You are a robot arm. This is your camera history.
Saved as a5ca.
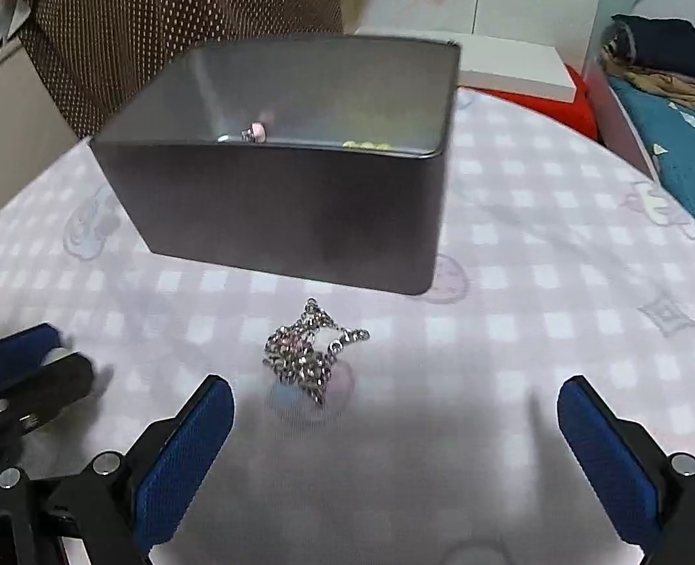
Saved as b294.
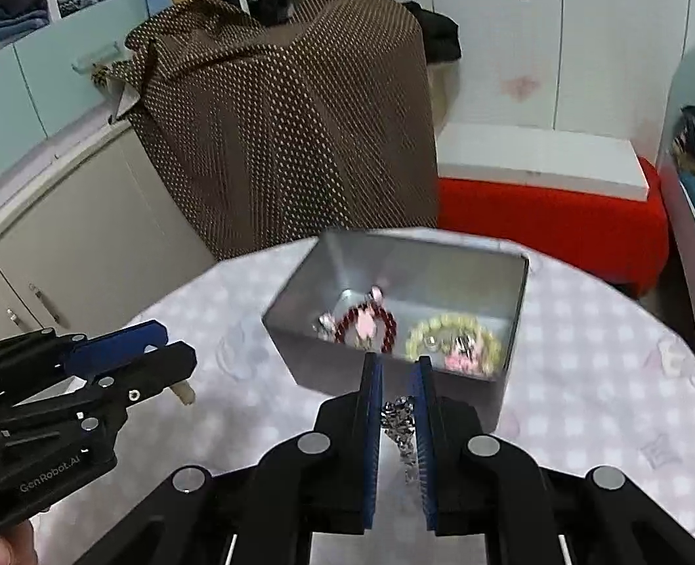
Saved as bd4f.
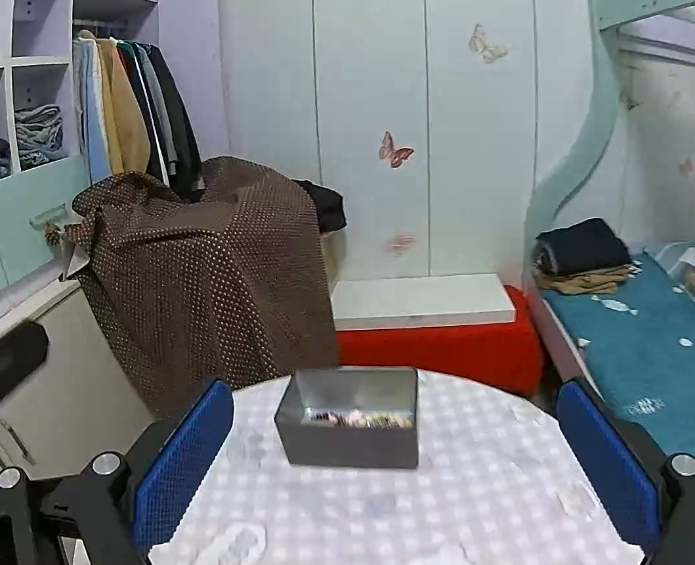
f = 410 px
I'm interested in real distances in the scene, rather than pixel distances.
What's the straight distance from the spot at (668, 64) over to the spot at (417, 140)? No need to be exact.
~109 centimeters
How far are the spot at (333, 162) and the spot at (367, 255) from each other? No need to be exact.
~38 centimeters
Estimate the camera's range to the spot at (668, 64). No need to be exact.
~102 centimeters
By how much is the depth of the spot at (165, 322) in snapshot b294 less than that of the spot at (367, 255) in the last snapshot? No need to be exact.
120 centimeters
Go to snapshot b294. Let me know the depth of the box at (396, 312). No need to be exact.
~31 centimeters
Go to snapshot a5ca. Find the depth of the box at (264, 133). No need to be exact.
~22 centimeters
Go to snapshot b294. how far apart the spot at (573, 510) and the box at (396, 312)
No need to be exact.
~25 centimeters
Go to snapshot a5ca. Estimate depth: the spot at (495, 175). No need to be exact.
~20 centimeters
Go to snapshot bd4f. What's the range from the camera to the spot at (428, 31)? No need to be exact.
~118 centimeters
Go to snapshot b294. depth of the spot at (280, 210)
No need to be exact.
~72 centimeters
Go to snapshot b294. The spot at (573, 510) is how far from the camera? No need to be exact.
~6 centimeters
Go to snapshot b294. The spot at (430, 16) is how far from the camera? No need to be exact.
~88 centimeters
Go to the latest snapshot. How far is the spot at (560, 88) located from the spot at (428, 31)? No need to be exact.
~52 centimeters
